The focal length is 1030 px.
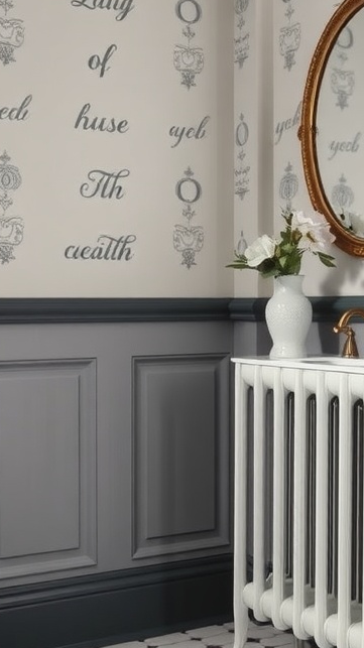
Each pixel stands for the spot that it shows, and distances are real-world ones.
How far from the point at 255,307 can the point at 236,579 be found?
77 cm

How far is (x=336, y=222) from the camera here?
8.77 ft

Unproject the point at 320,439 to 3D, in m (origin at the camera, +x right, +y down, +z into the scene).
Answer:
(0.31, 0.26, 2.30)

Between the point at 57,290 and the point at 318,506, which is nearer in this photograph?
the point at 318,506

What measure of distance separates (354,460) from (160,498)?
702 millimetres

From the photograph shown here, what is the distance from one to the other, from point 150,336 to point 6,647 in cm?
92

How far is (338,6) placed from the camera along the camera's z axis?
8.80 feet

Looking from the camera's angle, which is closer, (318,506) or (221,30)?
(318,506)

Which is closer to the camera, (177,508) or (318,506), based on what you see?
(318,506)

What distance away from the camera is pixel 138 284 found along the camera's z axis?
9.56 feet

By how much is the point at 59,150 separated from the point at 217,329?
0.70m

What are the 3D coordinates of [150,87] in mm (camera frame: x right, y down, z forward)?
(-87, -666, 2925)

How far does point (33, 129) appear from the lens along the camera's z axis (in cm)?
273

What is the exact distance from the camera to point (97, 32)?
2830 mm

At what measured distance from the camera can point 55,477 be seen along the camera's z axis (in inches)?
109

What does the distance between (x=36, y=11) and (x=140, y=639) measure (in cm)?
172

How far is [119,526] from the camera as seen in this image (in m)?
2.87

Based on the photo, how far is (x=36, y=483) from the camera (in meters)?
2.74

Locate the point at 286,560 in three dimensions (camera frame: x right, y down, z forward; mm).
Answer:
(271, 613, 2640)

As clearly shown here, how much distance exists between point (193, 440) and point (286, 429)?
1.51 feet

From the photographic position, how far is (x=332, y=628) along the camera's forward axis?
227cm
